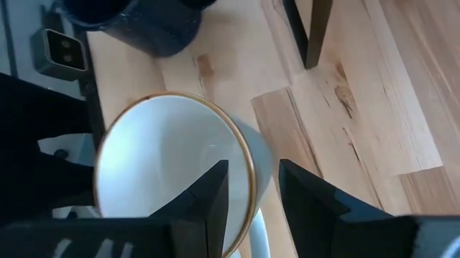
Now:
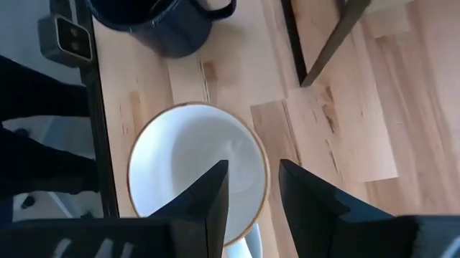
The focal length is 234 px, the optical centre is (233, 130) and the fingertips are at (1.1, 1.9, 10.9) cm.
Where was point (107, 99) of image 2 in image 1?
[105, 111]
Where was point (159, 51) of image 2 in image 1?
[150, 52]
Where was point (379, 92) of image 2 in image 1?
[404, 60]
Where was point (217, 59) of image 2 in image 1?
[211, 51]
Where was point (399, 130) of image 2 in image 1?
[438, 105]
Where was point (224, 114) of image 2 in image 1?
[201, 106]
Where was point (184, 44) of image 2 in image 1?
[173, 39]
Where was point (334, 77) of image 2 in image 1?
[343, 49]
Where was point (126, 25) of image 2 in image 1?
[101, 23]
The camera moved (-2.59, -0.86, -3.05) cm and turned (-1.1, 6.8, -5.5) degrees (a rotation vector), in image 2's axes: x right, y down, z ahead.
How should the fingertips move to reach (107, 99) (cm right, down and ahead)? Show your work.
Match in image 1: (105, 111)
Lens distortion: small
Corrected for the turn = (105, 111) rotated by (1.1, -6.8, 5.5) degrees = (69, 90)
Shift in x = 69 − 107 = -38 px
Pixels from centre = 69 − 233 = -164 px
Depth = (focal length × move right − pixels from centre × move ahead) / shift = (234 × (-2.59) − (-164) × (-3.05)) / (-38) = (-606.06 − 500.2) / (-38) = -1106.26 / (-38) = 29.1 cm
Right of the camera ≈ -15.8 cm
Down from the camera ≈ -3.8 cm
Offset = (right, down, depth) − fingertips = (-15.8, -3.8, 29.1) − (1.1, 1.9, 10.9) = (-16.9, -5.7, 18.2) cm
Between the fingers? no
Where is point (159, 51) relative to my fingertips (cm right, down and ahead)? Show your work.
Match in image 1: (150, 52)
Lens distortion: small
Corrected for the turn = (150, 52) rotated by (1.1, -6.8, 5.5) degrees = (125, 34)
Shift in x = 125 − 159 = -34 px
Pixels from centre = 125 − 233 = -108 px
Depth = (focal length × move right − pixels from centre × move ahead) / shift = (234 × (-2.59) − (-108) × (-3.05)) / (-34) = (-606.06 − 329.4) / (-34) = -935.46 / (-34) = 27.5 cm
Right of the camera = (x − centre x) × depth / focal length = (159 − 233) × 27.5 / 234 = -8.7 cm
Down from the camera = (y − centre y) × depth / focal length = (51 − 130) × 27.5 / 234 = -9.3 cm
Offset = (right, down, depth) − fingertips = (-8.7, -9.3, 27.5) − (1.1, 1.9, 10.9) = (-9.8, -11.2, 16.6) cm
Between the fingers? no
